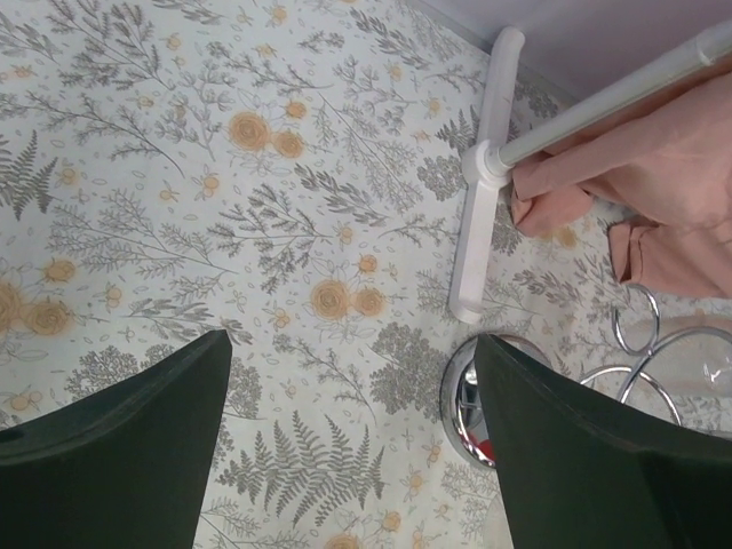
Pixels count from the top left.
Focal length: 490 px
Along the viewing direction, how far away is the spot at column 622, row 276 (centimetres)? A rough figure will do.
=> 63
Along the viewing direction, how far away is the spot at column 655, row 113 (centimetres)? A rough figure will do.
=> 39
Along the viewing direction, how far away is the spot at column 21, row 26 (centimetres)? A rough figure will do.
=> 42
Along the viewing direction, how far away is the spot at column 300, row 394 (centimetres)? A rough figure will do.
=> 46
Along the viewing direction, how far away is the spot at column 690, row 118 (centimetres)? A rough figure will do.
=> 37
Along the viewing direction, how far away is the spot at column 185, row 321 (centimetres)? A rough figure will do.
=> 43
